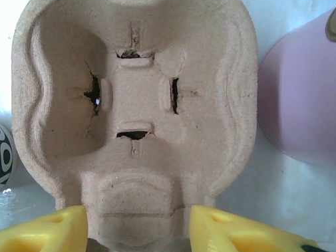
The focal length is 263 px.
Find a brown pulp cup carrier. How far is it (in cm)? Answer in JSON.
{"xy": [137, 91], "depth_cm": 15.0}
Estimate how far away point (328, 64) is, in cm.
11.3
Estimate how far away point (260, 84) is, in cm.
17.9
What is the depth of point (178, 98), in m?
0.150
